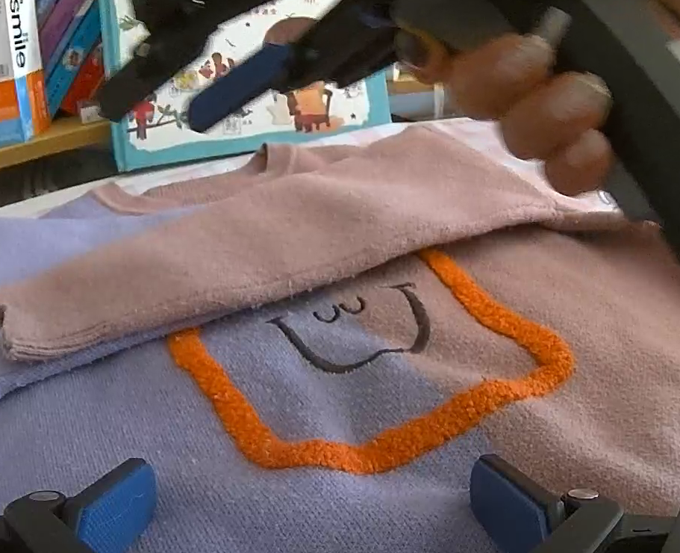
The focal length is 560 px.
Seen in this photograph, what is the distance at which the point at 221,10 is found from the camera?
0.152m

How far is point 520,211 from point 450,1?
178 millimetres

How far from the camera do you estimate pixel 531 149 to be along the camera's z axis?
0.437ft

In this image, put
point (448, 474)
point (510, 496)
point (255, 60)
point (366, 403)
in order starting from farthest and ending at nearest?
point (255, 60) → point (366, 403) → point (448, 474) → point (510, 496)

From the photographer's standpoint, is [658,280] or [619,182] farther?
[658,280]

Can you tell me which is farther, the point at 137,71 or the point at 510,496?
the point at 137,71

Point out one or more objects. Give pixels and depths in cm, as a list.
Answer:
- sweater (313,532): 13.5 cm

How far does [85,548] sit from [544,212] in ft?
0.933

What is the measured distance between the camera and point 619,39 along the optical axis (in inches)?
4.31

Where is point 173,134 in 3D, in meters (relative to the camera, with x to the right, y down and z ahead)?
(-0.134, -0.118, 0.431)

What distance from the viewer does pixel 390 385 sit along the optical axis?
0.628 feet

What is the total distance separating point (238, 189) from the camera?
365 millimetres

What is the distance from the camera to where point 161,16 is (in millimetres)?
145

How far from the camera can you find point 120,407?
0.183 metres

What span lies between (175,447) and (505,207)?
0.704ft

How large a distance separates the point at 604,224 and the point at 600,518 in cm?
24.2

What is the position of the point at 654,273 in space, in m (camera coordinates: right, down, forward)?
(0.167, -0.005, 0.264)

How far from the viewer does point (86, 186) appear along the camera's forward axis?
41.8 centimetres
